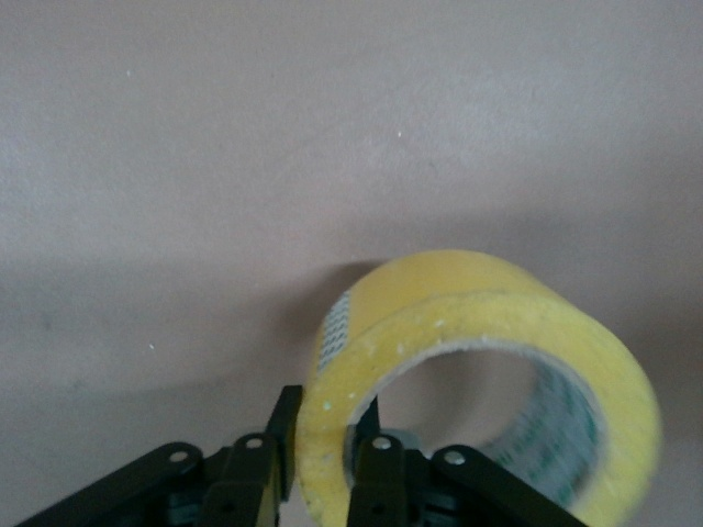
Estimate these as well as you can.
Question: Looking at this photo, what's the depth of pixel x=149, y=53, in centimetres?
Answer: 17.4 cm, roughly.

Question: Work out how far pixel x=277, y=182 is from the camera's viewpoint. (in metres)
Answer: It's 0.190 m away.

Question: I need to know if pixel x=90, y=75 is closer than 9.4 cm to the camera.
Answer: no

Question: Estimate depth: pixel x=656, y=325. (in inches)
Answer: Its depth is about 9.4 in.

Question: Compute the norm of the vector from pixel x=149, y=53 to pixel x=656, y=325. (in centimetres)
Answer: The distance is about 29.1 cm.

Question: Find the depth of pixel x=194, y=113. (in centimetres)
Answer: Around 18.0 cm.

